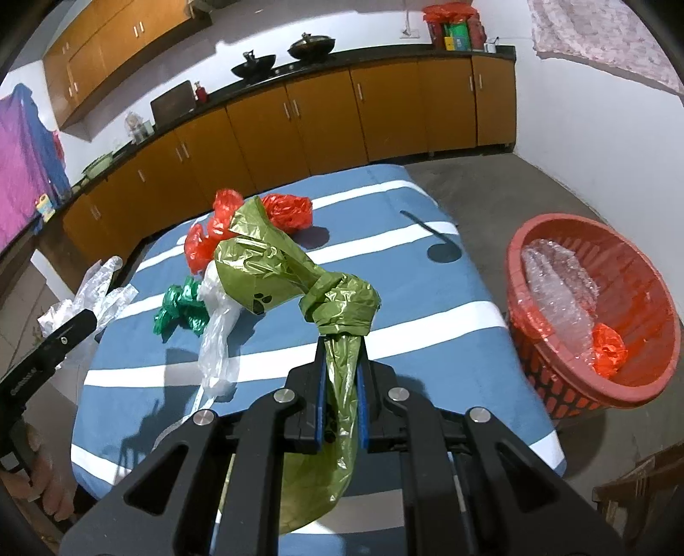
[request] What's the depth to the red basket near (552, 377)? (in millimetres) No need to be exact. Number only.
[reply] 165
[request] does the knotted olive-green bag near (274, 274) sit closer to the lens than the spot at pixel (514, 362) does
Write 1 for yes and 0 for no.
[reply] 1
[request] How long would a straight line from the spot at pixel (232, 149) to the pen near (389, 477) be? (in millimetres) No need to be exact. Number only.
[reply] Not found
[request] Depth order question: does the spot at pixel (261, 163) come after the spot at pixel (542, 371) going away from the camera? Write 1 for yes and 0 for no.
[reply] 1
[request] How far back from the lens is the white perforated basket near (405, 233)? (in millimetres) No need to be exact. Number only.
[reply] Can't see any white perforated basket
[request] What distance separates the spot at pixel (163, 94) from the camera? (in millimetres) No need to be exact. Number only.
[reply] 1374
